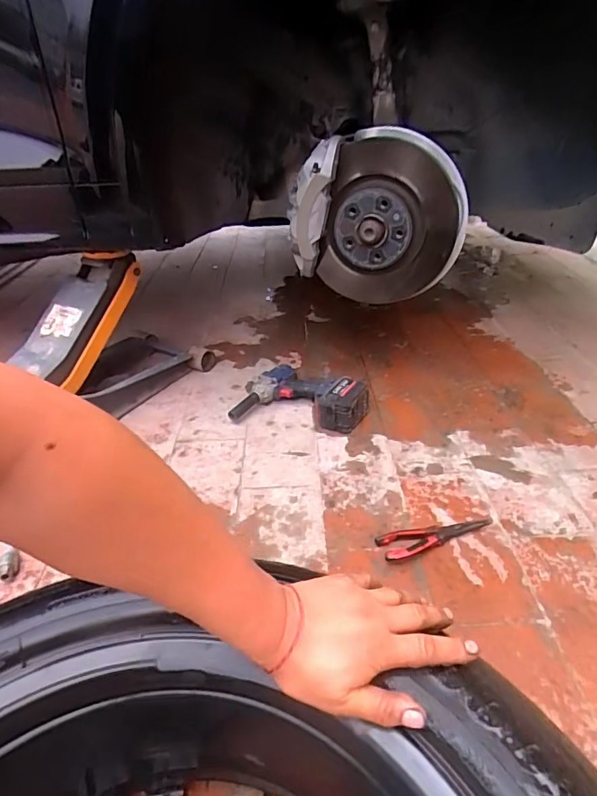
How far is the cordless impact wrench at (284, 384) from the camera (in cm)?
112.3
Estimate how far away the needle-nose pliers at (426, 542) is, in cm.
79.4
